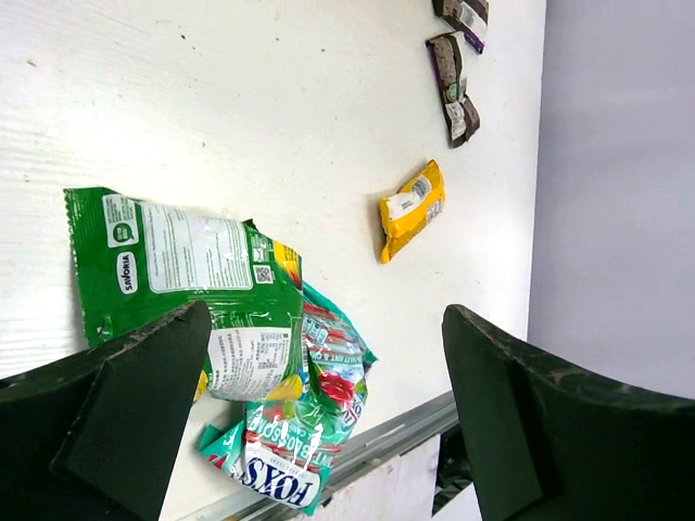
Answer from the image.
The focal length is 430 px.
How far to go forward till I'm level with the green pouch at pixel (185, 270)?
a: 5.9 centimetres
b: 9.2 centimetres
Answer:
a: 5.9 centimetres
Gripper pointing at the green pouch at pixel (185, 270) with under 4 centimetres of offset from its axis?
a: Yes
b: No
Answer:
b: No
